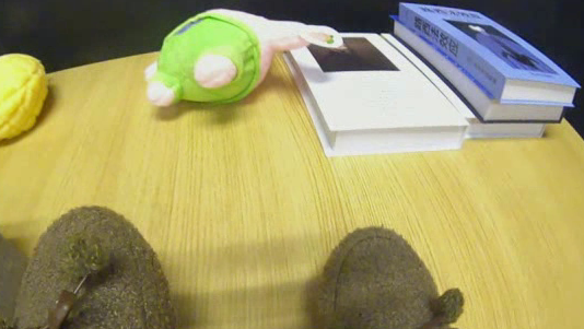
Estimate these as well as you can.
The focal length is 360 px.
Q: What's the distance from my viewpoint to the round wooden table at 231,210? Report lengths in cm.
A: 30.0 centimetres
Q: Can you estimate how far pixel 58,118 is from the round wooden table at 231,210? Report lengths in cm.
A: 32.5 centimetres
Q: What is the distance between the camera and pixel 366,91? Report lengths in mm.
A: 390 millimetres
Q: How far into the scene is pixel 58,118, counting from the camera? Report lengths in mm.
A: 426 millimetres
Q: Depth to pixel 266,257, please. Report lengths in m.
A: 0.264 metres
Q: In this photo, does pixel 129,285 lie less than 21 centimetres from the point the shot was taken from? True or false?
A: true
